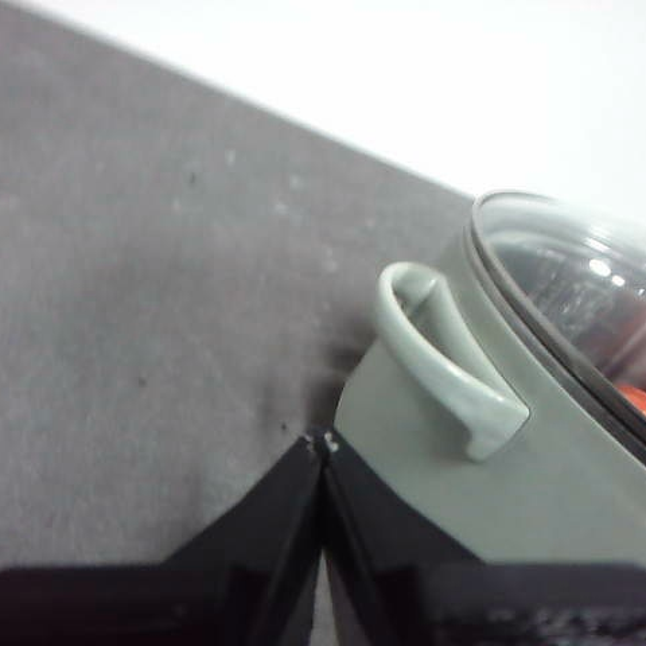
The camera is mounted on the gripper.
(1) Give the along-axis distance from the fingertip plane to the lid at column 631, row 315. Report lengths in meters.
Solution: The lid at column 631, row 315: 0.204m.
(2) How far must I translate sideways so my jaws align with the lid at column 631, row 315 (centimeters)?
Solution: Best guess: 17.1cm right.
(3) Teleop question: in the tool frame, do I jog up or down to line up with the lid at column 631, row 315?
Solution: Move down.
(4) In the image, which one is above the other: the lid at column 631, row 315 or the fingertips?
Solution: In the image, the lid at column 631, row 315 is above the fingertips.
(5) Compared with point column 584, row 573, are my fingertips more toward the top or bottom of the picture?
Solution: The fingertips are closer to the top edge than point column 584, row 573.
